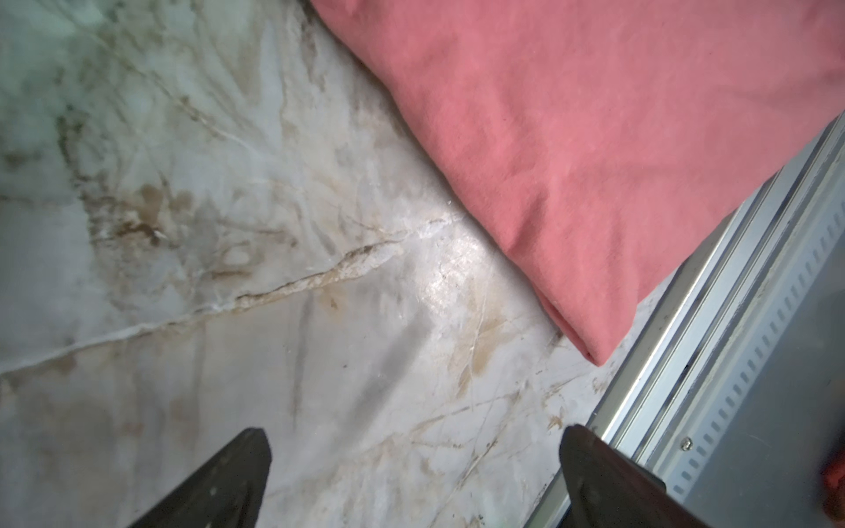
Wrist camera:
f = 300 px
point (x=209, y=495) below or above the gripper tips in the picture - below
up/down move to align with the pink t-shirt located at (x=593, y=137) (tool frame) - up: 0.078 m
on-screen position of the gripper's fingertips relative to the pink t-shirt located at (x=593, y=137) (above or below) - below
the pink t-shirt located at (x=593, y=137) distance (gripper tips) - 0.140 m
